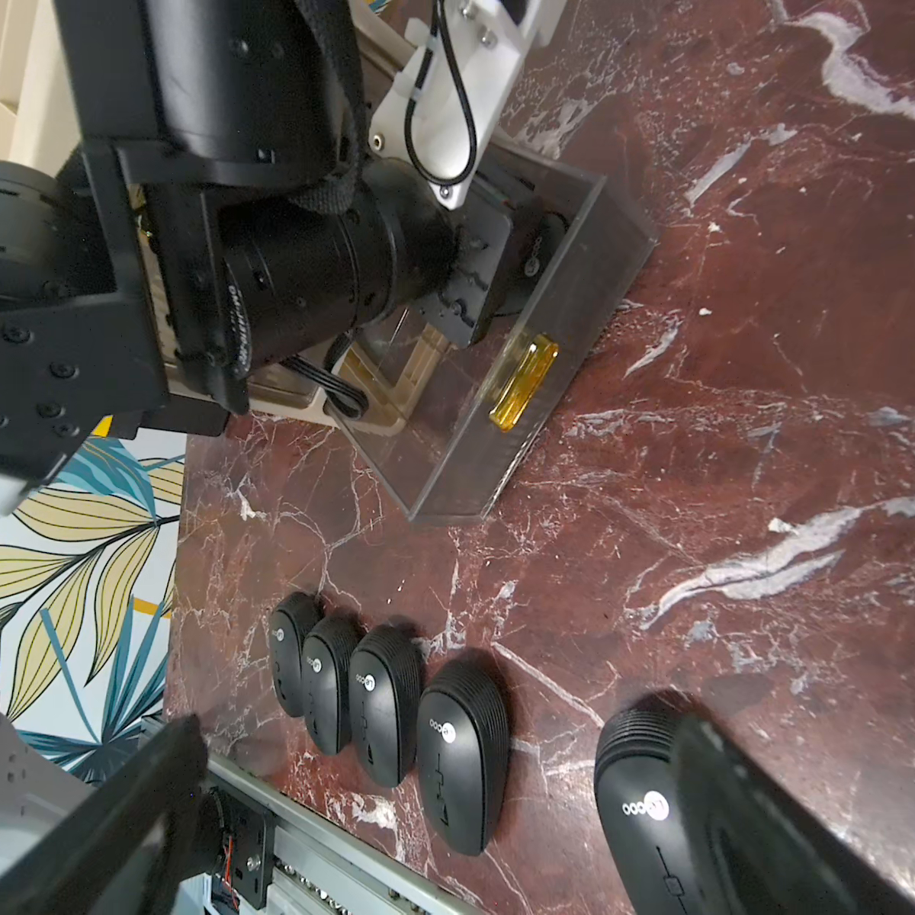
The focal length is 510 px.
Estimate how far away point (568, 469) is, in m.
0.298
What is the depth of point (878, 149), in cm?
21.3
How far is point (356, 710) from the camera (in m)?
0.365
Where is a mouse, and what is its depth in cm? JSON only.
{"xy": [463, 741], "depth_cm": 29.1}
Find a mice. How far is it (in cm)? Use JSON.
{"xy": [296, 614], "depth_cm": 44.5}
